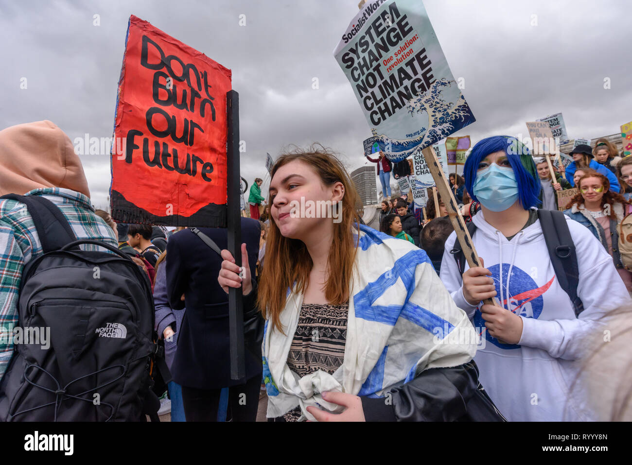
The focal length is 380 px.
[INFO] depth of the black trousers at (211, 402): 152.8cm
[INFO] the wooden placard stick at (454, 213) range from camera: 116.2cm
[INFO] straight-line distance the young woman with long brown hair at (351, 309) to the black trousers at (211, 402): 89.5cm
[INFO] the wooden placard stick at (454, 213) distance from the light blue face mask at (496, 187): 21.9cm
